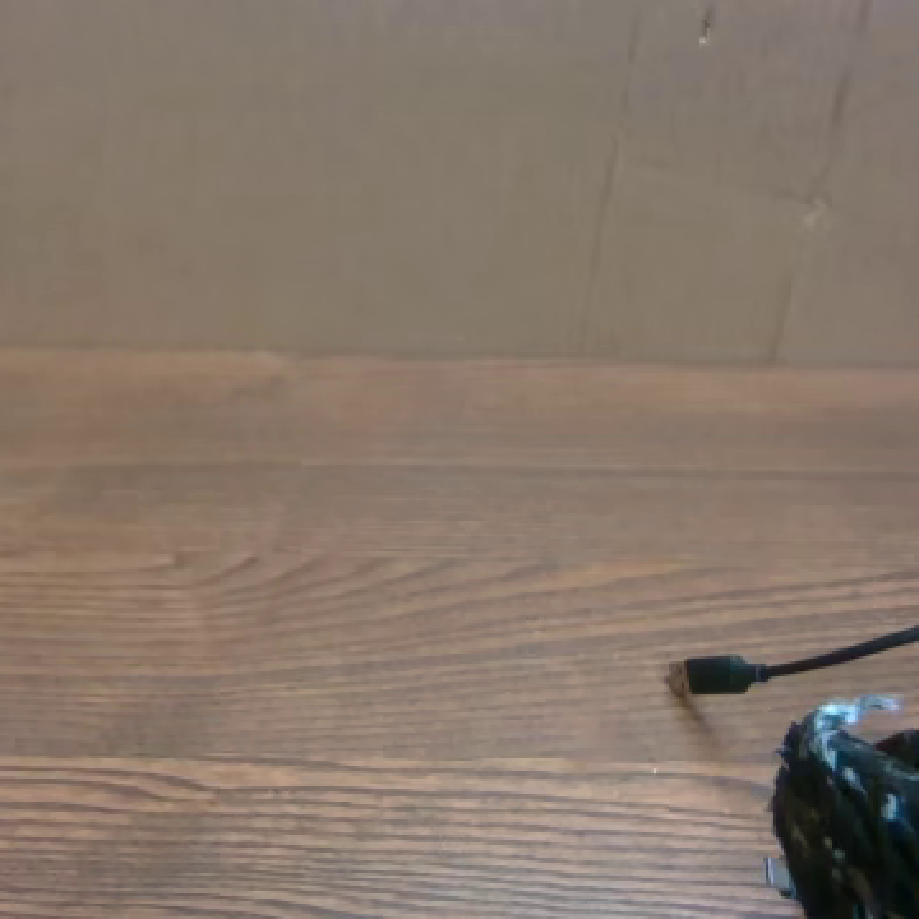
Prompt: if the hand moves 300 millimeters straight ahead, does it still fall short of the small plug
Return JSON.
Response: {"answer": false}

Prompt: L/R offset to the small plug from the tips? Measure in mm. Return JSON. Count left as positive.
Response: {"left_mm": -128}

